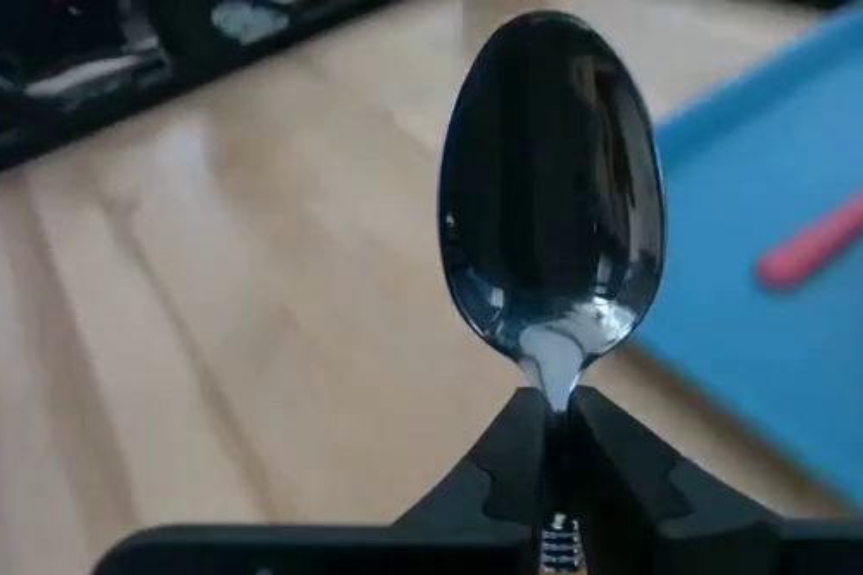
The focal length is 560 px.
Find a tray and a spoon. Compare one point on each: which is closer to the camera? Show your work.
Tray: pixel (853, 363), depth ≈ 21.5 cm
Spoon: pixel (553, 209), depth ≈ 10.8 cm
Depths: 10.8 < 21.5
Closer to the camera: spoon
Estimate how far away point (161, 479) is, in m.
0.23
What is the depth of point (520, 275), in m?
0.11
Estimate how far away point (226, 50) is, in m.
0.50
